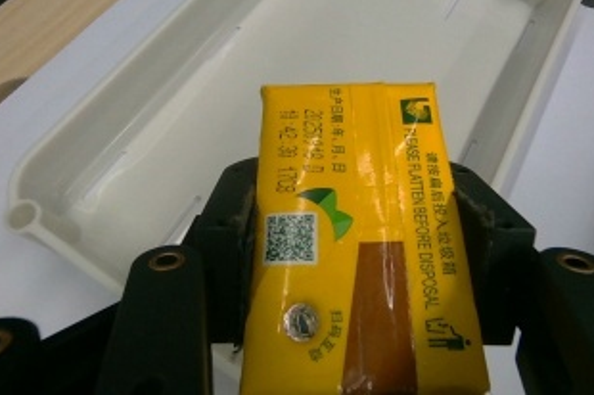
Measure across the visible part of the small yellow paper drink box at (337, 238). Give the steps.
Real span: about 4.0 cm
Edge pixels: (258, 239), (461, 237)
Apparent span = sqrt((461 - 258)^2 + (239 - 237)^2) = 203 px
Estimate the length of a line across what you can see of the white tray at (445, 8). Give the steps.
Real span: about 31.4 cm
Edge pixels: (27, 155), (573, 12)
Apparent span = sqrt((573 - 27)^2 + (155 - 12)^2) = 564 px
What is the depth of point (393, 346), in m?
0.074
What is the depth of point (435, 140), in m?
0.093
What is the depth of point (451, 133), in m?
0.253
